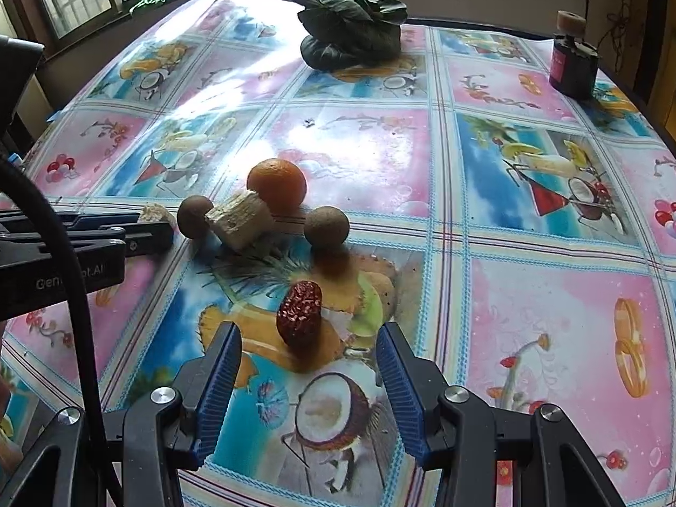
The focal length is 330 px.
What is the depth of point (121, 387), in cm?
14.3
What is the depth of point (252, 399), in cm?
13.3
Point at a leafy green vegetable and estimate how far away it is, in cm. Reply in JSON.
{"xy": [350, 24], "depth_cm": 30.3}
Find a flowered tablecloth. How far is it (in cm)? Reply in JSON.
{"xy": [544, 296], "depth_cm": 13.2}
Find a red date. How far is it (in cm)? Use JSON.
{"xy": [300, 312], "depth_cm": 14.0}
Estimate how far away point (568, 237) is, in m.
0.148
